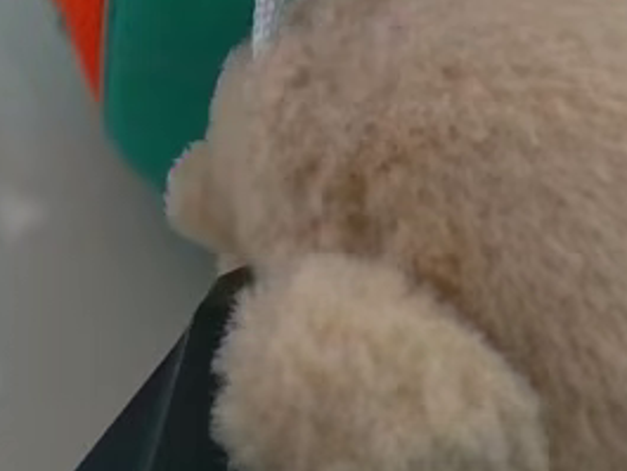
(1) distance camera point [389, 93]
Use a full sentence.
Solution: The camera sees point [389, 93] at a depth of 7 centimetres.
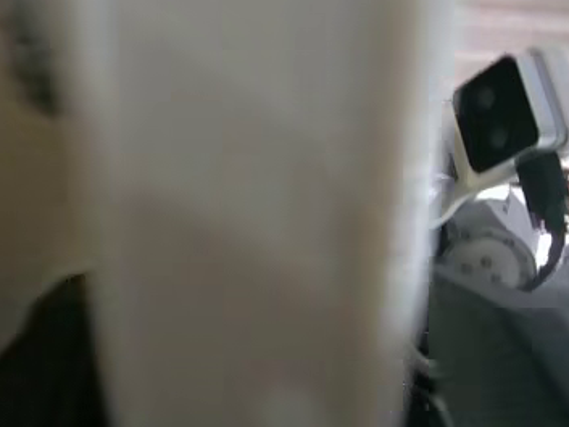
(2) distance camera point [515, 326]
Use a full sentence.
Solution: The camera sees point [515, 326] at a depth of 8 centimetres.
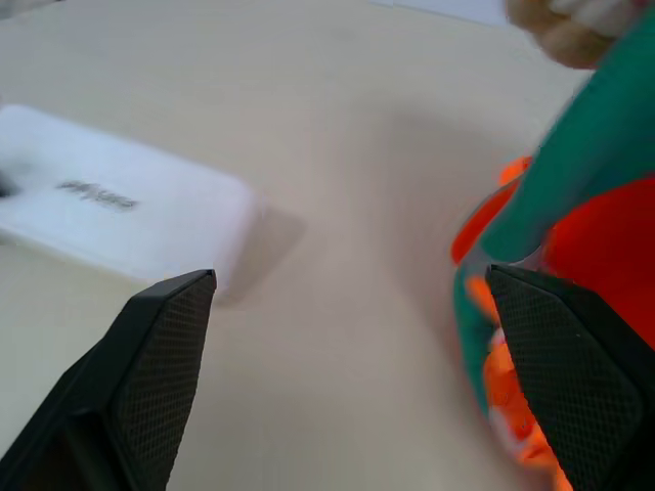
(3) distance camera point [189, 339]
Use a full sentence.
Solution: The camera sees point [189, 339] at a depth of 9 centimetres.
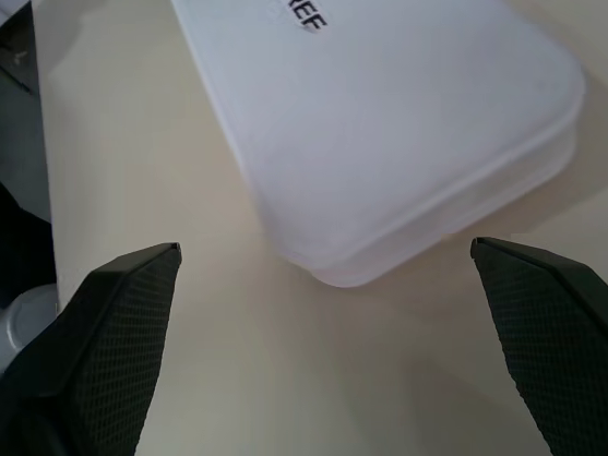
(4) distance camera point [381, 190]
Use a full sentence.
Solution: The camera sees point [381, 190] at a depth of 11 centimetres.
